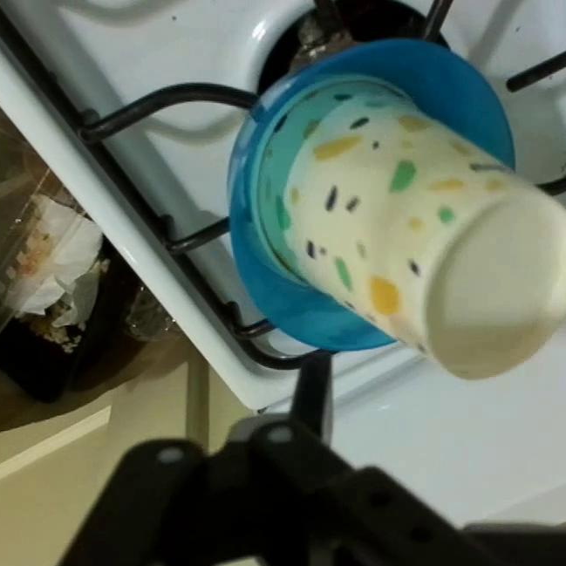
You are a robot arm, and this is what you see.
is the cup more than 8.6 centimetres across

No.

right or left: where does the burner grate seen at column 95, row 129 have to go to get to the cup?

Right.

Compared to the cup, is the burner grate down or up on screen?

Up.

